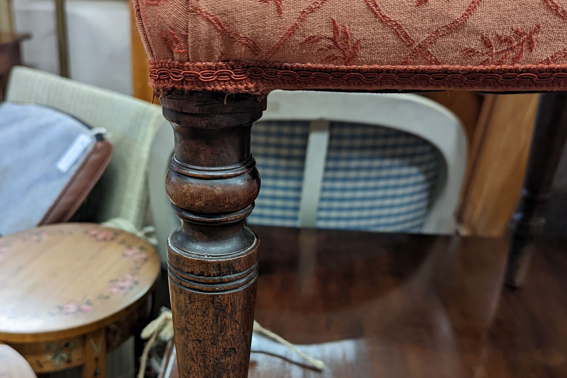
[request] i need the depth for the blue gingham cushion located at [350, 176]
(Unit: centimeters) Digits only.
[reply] 120.0
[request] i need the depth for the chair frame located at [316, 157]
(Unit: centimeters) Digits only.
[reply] 115.5
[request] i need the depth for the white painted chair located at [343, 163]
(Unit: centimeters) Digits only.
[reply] 116.8
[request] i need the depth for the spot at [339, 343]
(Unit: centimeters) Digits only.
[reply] 98.9
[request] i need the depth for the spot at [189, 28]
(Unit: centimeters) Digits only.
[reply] 52.3
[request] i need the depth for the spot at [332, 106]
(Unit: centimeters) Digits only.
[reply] 108.6
